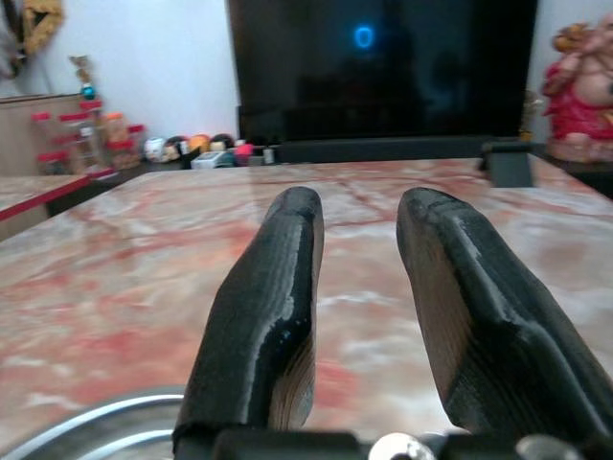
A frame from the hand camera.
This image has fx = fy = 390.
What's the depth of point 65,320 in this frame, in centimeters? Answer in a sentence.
The scene depth at point 65,320 is 36.4 centimetres.
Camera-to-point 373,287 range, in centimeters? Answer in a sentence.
The range from the camera to point 373,287 is 36.8 centimetres.
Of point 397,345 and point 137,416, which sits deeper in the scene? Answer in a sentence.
Seen from the camera, of point 397,345 and point 137,416 the further one is point 397,345.
